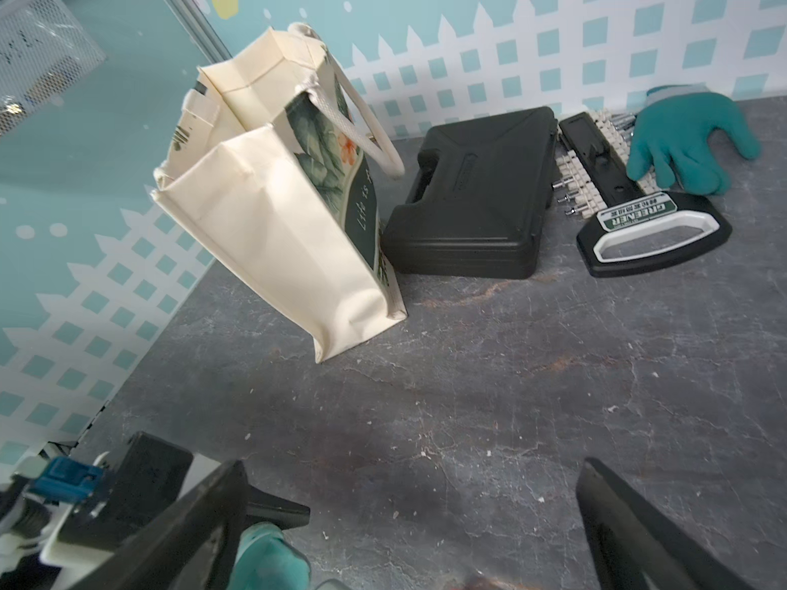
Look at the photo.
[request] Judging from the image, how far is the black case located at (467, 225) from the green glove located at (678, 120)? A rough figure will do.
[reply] 0.28 metres
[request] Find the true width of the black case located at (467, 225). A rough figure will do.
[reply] 0.20 metres
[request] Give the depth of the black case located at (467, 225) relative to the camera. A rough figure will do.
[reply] 0.39 metres
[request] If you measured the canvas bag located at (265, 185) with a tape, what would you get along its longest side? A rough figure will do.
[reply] 0.38 metres
